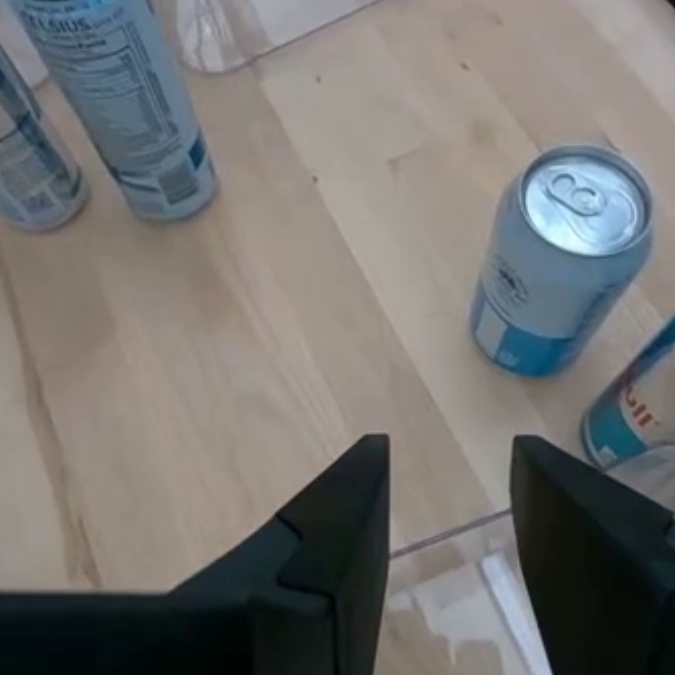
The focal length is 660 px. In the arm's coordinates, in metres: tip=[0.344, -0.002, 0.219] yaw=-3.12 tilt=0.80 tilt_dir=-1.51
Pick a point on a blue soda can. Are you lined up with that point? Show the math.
Blue soda can: pixel (570, 247)
Where the gripper would land if it went straight down: (429, 580)
Gap right in the picture ≈ 0.055 m
Gap up in the picture ≈ 0.110 m
Picture right, in the arm's axes = (cos(yaw), sin(yaw)) = (cos(-3.12), sin(-3.12)) = (-1.000, -0.022)
Picture up, in the arm's axes = (-sin(yaw), cos(yaw)) = (0.022, -1.000)
Move = gap right × picture right + gap up × picture up = 0.055 × (-1.000, -0.022) + 0.110 × (0.022, -1.000) = (-0.053, -0.111) m
Goal = tip + move = (0.344, -0.002) + (-0.053, -0.111) = (0.291, -0.113) m
Length of the move = √((-0.053)² + (-0.111)²) = 0.123 m
Lined up (within 0.02 m)? 0.123 ≥ 0.02, so no
